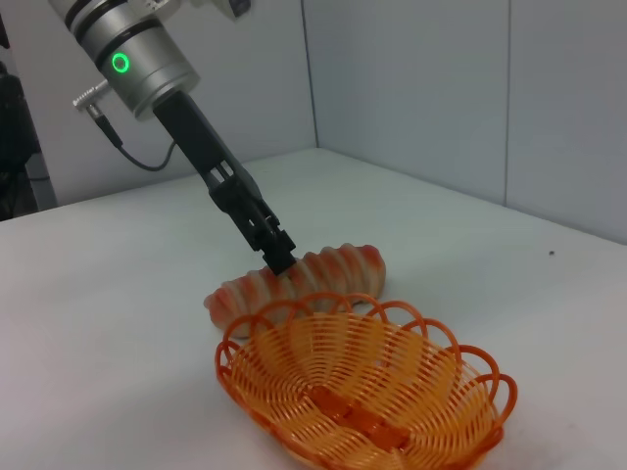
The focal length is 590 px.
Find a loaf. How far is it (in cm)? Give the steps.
Pixel: (323, 275)
Edge pixels: (204, 304), (385, 265)
Apparent size = √((385 − 204)² + (304 − 265)²) = 185 px
Physical size ≈ 14.4 cm
Distance from the camera = focal length × physical size / apparent size = 590 × 14.4 / 185 = 45.9 cm
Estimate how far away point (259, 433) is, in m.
0.347
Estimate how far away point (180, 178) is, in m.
0.885
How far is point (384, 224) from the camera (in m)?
0.632
